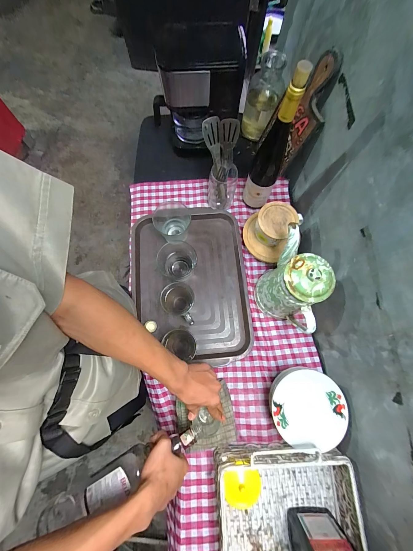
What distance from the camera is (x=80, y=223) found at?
137.9cm

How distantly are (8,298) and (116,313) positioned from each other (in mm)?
117

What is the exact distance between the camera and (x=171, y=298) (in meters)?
0.58

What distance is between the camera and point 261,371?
53.9 centimetres

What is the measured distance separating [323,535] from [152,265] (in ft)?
2.13

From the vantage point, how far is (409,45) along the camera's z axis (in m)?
0.32

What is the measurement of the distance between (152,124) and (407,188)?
0.73 meters

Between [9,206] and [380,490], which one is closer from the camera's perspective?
[9,206]

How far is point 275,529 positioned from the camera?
451mm

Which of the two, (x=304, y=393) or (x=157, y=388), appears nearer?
(x=304, y=393)

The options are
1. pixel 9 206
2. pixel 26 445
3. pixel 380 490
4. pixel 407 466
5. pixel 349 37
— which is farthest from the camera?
pixel 349 37

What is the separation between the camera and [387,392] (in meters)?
0.37

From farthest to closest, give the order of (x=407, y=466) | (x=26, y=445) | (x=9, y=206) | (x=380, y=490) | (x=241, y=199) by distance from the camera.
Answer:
(x=241, y=199) → (x=380, y=490) → (x=407, y=466) → (x=26, y=445) → (x=9, y=206)

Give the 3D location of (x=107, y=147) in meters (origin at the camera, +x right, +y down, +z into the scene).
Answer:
(-0.675, -0.869, 1.512)

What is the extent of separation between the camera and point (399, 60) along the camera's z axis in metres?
0.34

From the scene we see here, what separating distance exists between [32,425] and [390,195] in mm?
585

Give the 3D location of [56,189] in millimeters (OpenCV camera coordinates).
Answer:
(-150, -86, 222)

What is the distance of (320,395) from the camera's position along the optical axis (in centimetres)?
46.1

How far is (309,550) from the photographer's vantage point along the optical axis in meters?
0.38

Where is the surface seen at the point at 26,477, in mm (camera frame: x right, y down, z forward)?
(-213, 238, 263)

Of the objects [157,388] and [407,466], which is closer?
[407,466]

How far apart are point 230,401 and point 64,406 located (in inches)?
12.98

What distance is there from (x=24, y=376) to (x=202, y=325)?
0.38 meters
